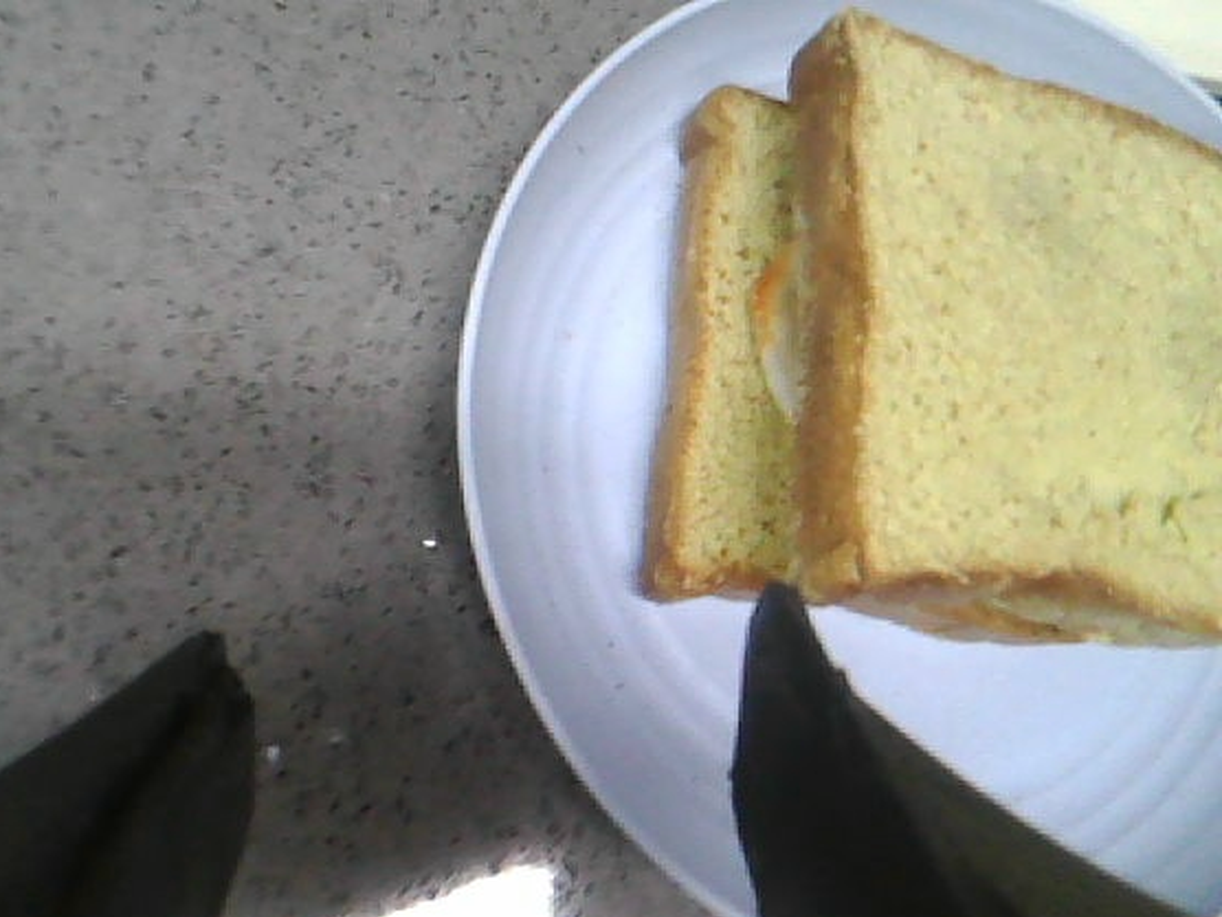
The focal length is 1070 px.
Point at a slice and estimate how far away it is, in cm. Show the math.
Position in the image: (721, 526)
Edges: (714, 592), (761, 98)
Size in the image = sqrt((761 - 714)^2 + (592 - 98)^2) = 496 px
True size ≈ 11.4 cm
Distance = focal length * true size / size in the image = 1070 * 11.4 / 496 = 24.6 cm
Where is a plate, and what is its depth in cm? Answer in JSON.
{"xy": [1097, 742], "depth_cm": 25.8}
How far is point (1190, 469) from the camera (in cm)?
21.5
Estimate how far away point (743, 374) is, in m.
0.233
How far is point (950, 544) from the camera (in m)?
0.189
